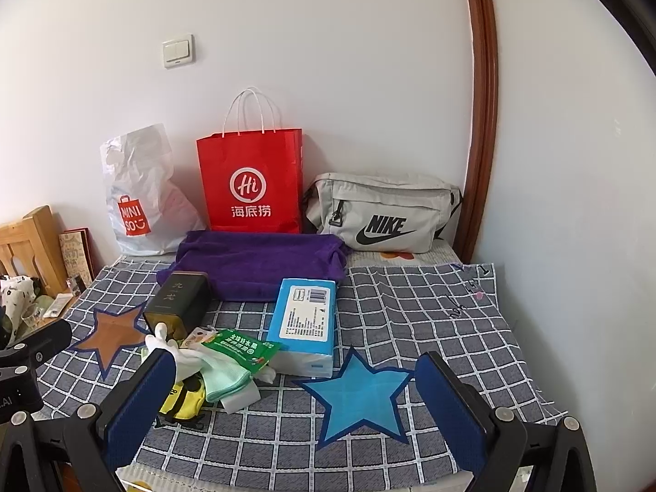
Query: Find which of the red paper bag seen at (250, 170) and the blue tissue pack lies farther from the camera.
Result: the red paper bag
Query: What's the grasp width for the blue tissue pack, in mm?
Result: about 90 millimeters
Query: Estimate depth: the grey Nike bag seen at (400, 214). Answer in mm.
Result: about 614 millimeters
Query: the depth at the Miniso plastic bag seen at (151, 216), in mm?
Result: about 583 millimeters
